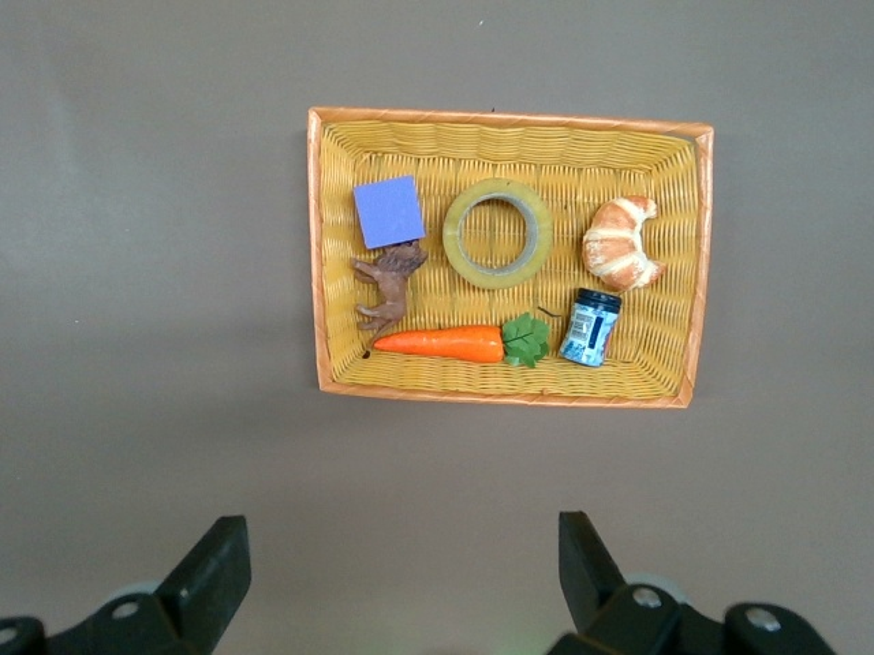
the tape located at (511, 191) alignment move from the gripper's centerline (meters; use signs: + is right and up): 0.086, 0.155
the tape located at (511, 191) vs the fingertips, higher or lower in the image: higher
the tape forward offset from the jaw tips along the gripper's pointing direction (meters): 0.387
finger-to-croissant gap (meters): 0.441
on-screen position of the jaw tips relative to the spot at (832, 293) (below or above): below
